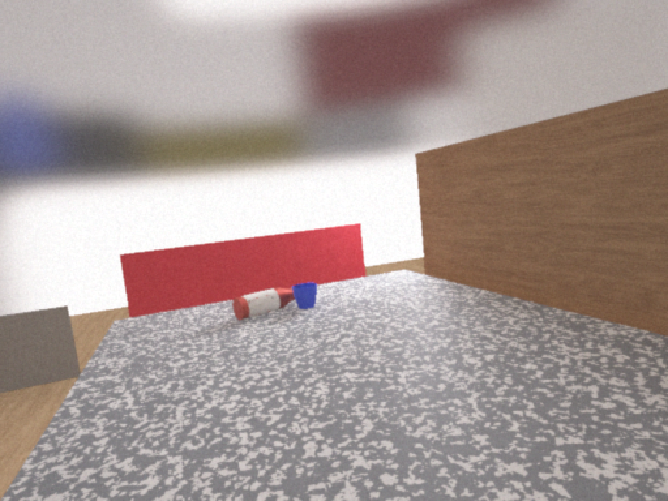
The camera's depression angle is 7°.
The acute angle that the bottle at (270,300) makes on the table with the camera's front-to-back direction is 52°.
